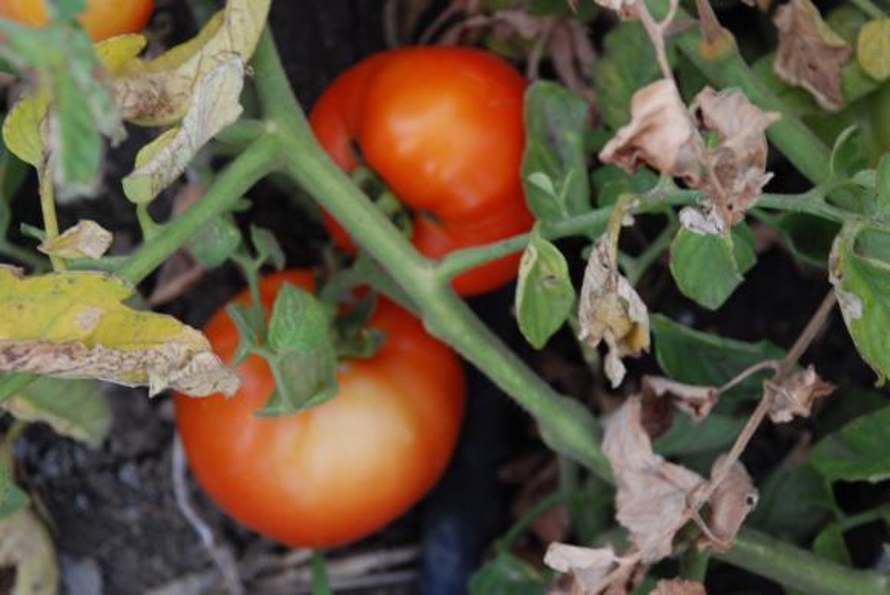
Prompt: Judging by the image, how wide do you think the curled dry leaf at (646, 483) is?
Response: ~0.8 in

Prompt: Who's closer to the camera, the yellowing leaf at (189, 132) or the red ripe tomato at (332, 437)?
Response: The yellowing leaf

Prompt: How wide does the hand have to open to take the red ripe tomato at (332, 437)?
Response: ~3.0 in

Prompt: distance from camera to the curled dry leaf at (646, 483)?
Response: ~19.6 in

